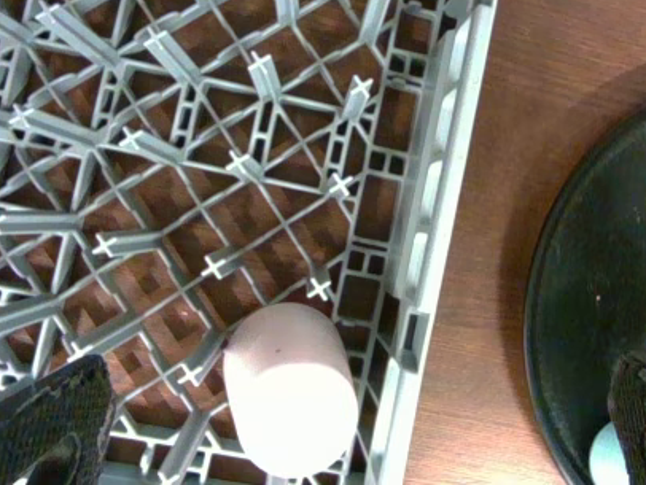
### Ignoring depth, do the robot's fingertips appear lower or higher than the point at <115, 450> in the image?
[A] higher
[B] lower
A

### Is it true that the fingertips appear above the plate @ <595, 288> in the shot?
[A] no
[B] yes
A

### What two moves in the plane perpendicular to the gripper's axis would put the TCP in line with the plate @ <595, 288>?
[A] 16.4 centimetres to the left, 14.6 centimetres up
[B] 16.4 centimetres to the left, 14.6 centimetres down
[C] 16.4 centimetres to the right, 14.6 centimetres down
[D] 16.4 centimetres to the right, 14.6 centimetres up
C

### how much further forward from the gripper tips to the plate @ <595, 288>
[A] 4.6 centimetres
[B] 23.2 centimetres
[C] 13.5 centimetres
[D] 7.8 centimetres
B

